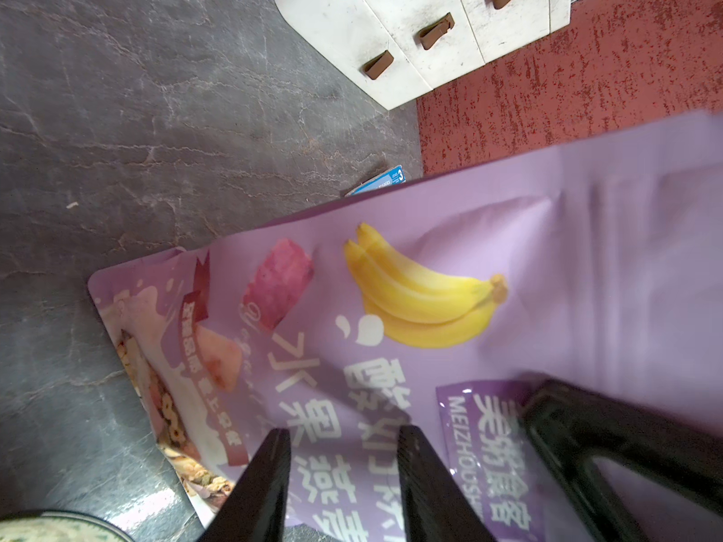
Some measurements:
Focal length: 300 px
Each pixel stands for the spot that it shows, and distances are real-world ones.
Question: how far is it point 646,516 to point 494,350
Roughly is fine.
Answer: Roughly 43 mm.

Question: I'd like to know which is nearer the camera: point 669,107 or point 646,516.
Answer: Point 646,516.

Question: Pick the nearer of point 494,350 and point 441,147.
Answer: Point 494,350.

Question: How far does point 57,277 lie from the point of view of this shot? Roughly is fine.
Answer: Roughly 142 mm.

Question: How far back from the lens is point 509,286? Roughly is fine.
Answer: Roughly 74 mm.

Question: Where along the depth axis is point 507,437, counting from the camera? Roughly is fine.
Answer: Roughly 82 mm.

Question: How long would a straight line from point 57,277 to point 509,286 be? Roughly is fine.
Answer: Roughly 197 mm.

